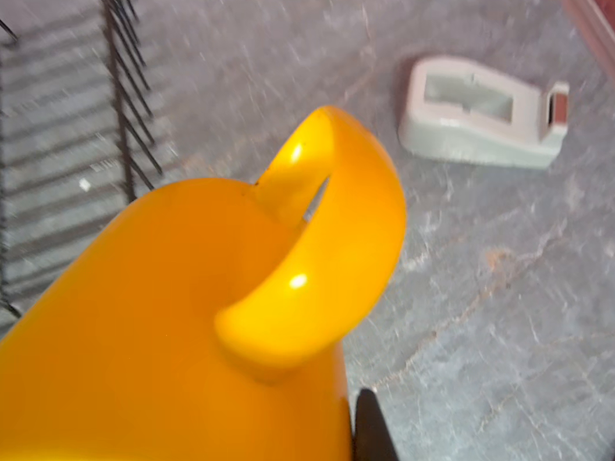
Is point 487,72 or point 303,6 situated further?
point 303,6

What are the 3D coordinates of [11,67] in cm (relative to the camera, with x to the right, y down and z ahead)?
(-29.3, -15.4, 39.7)

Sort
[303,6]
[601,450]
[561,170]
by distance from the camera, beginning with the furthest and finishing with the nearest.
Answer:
[303,6], [561,170], [601,450]

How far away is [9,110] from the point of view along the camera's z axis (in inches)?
15.13

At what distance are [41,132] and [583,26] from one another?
1.646ft

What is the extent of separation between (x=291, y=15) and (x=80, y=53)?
21.1cm

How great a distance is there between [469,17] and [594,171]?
0.163 meters

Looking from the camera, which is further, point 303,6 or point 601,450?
point 303,6

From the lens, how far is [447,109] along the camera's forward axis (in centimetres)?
26.5

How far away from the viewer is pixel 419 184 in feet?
1.009

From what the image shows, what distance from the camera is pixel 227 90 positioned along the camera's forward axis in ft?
1.159

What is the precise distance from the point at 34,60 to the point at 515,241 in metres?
0.470

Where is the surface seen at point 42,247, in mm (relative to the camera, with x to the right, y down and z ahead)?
(-222, 11, 347)

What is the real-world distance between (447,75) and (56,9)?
15.78 inches

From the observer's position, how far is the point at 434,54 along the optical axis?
0.328 metres

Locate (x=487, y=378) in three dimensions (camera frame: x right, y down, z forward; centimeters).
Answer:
(12.5, 9.4, 27.2)

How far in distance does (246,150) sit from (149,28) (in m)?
0.166

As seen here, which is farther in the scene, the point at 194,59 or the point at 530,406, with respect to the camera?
the point at 194,59

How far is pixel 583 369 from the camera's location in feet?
0.863

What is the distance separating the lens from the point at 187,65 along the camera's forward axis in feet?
1.200

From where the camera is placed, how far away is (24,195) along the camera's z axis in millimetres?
361

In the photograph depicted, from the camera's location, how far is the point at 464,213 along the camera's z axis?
29.7cm

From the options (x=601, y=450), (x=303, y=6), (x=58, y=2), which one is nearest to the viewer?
(x=601, y=450)
